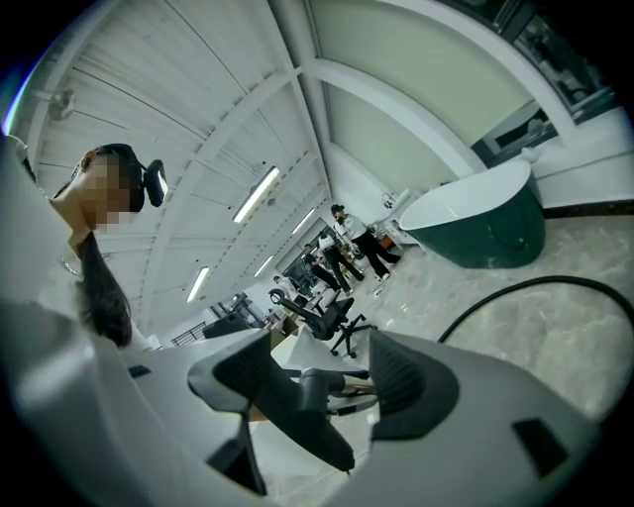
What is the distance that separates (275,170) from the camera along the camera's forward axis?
2180 mm

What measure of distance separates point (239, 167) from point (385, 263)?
3.114 metres

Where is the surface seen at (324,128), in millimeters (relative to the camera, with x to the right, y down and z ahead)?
(113, -2286, 2220)

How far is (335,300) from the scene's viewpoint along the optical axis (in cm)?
148.9

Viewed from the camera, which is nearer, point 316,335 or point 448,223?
point 448,223

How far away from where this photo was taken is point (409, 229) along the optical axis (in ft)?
3.983

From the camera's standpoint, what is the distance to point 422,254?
6.097 feet

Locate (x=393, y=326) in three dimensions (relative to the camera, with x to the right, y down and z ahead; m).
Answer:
(0.743, 0.702, 1.300)

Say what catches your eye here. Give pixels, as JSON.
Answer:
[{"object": "dark grey nozzle", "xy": [315, 392]}]

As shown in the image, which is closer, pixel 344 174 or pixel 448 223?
pixel 448 223

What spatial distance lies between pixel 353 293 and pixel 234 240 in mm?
3023

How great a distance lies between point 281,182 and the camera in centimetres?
304.6

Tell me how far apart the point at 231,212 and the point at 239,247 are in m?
1.360

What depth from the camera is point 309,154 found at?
293.3 cm

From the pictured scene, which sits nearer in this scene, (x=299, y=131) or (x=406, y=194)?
(x=406, y=194)

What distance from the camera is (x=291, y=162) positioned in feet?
9.379

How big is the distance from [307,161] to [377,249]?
7.743 ft

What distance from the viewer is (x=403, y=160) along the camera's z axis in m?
1.613
